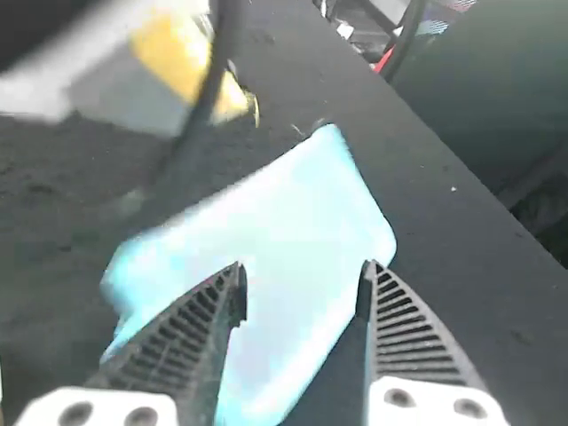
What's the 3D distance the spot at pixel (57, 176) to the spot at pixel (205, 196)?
approx. 109 millimeters
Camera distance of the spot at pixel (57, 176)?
approx. 300 millimeters
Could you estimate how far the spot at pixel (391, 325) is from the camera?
approx. 98 millimeters
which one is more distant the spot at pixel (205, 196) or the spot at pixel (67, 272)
the spot at pixel (205, 196)
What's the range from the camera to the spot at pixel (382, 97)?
approx. 486 millimeters
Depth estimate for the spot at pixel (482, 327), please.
approx. 326 millimeters
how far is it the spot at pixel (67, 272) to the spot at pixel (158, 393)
approx. 218 millimeters
